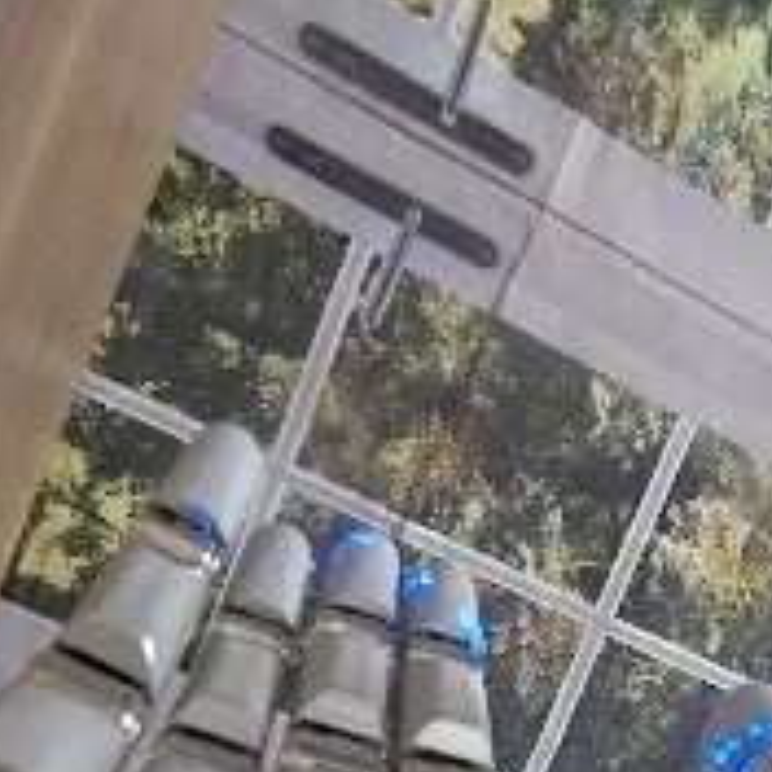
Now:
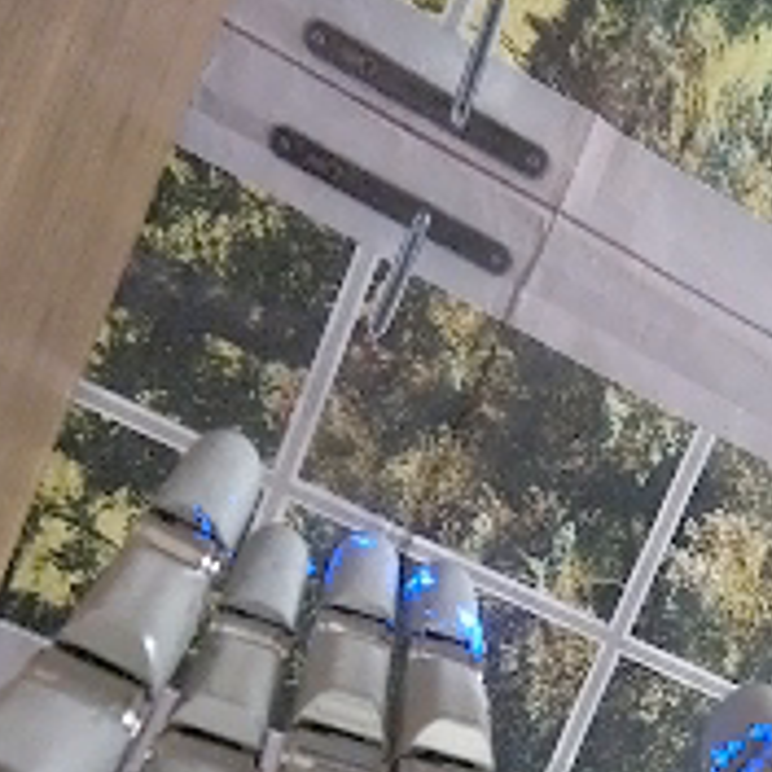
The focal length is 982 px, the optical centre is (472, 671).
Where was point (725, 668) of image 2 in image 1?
[709, 650]
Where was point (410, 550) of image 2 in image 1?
[404, 536]
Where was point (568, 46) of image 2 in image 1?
[553, 48]
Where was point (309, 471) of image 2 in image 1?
[305, 458]
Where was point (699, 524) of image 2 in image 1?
[682, 509]
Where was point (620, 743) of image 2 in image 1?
[607, 721]
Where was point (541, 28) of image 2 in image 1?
[527, 31]
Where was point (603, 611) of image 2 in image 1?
[590, 594]
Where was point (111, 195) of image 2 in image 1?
[116, 194]
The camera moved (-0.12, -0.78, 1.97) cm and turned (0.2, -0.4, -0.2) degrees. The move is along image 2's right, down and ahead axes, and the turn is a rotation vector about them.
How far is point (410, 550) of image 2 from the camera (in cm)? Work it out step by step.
Match in image 1: (404, 536)
Lens distortion: small, but non-square pixels can throw off triangulation
Estimated depth ≈ 51.1 cm
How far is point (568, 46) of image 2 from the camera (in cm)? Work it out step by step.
Match in image 1: (553, 48)
Lens distortion: small, but non-square pixels can throw off triangulation
Estimated depth ≈ 46.6 cm
